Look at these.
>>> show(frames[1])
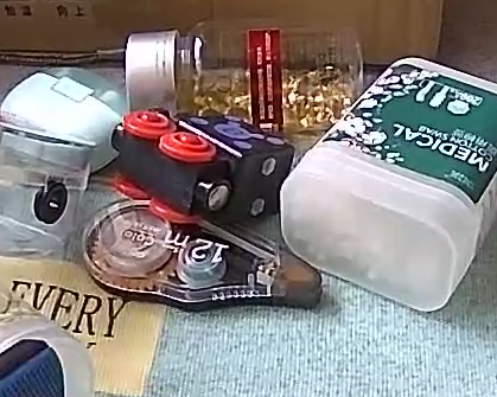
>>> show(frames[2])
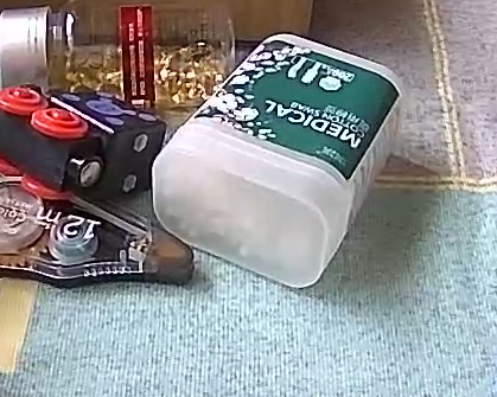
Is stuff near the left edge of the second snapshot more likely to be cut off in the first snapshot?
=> No.
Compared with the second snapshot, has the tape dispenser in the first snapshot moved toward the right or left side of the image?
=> Right.
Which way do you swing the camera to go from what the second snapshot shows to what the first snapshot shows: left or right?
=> Left.
